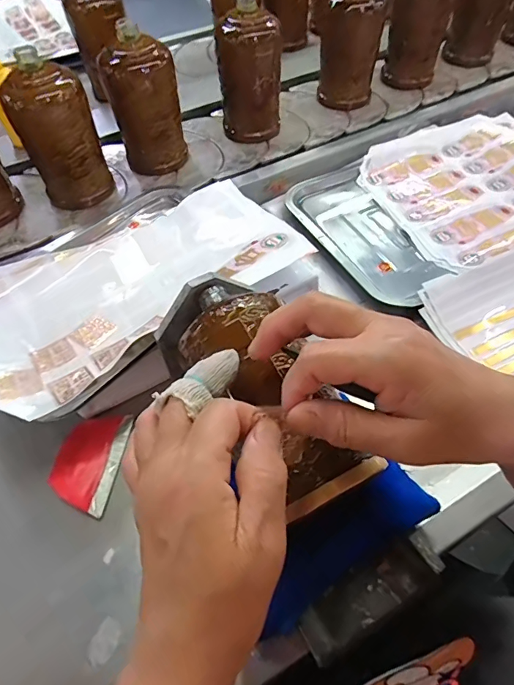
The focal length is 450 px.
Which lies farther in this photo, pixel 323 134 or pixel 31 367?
pixel 323 134

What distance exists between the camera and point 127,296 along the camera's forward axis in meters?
0.47

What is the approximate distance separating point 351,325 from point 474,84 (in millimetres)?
814

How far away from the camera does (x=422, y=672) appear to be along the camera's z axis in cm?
26.2

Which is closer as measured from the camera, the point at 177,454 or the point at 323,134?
the point at 177,454

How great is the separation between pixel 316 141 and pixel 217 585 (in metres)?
0.66

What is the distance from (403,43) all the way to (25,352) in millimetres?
771

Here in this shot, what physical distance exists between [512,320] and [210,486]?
41.2 centimetres

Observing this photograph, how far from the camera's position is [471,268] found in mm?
512

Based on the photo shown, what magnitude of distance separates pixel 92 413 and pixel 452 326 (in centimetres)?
37.3

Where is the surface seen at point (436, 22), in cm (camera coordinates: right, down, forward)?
(30.3, -53.9, 72.9)

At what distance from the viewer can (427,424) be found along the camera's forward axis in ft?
0.67

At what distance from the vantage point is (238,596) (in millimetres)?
184

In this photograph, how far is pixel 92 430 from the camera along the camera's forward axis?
41.6cm

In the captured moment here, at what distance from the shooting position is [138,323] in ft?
1.39

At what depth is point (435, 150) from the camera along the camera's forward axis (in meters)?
0.69

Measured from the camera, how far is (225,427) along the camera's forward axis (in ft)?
0.70

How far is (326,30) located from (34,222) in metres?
0.54

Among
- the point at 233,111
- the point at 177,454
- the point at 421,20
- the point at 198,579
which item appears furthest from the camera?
the point at 421,20

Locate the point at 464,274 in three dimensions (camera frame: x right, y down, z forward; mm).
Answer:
(237, -77, 505)

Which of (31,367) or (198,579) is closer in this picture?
(198,579)

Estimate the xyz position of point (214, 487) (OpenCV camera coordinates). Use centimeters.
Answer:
(-1.9, 6.3, 19.6)

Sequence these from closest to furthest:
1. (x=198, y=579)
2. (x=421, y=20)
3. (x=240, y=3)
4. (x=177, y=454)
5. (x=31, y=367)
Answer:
1. (x=198, y=579)
2. (x=177, y=454)
3. (x=31, y=367)
4. (x=240, y=3)
5. (x=421, y=20)
